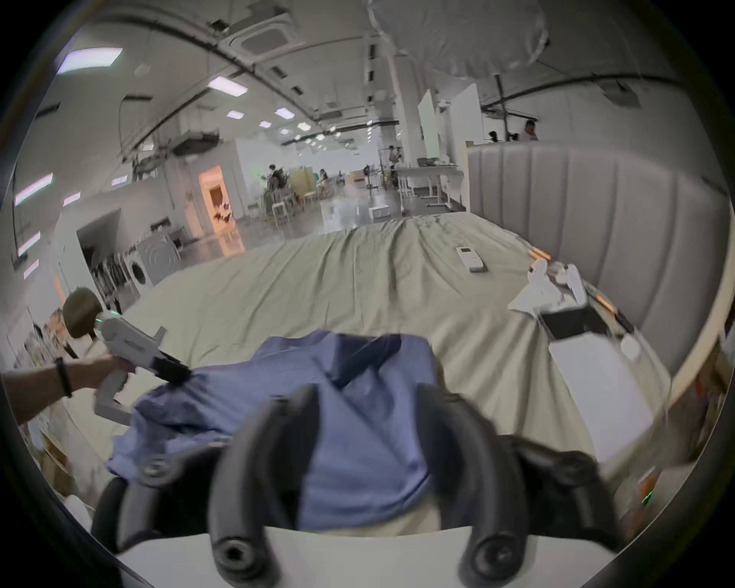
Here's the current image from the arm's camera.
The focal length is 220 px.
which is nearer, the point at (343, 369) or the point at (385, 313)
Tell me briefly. The point at (343, 369), it seems.
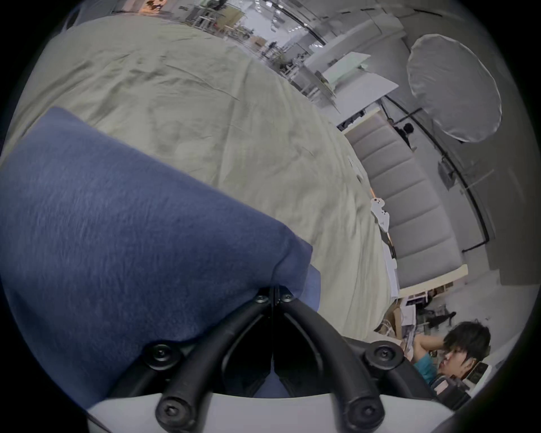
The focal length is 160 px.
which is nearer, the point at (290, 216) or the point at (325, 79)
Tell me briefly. The point at (290, 216), it seems.
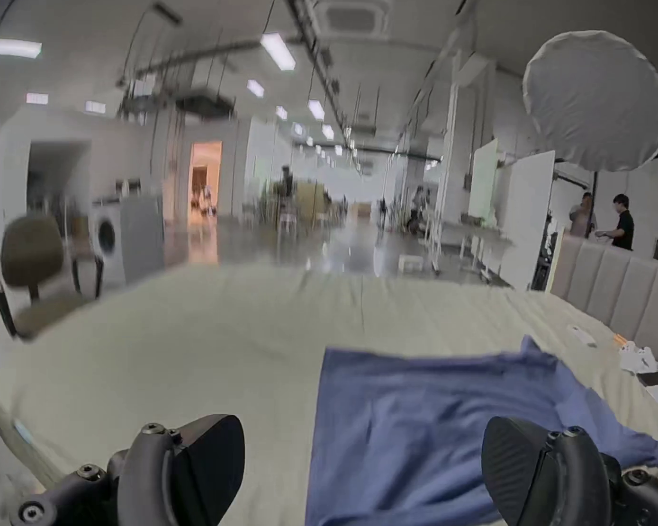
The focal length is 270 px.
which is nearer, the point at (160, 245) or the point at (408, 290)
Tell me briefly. The point at (408, 290), it seems.
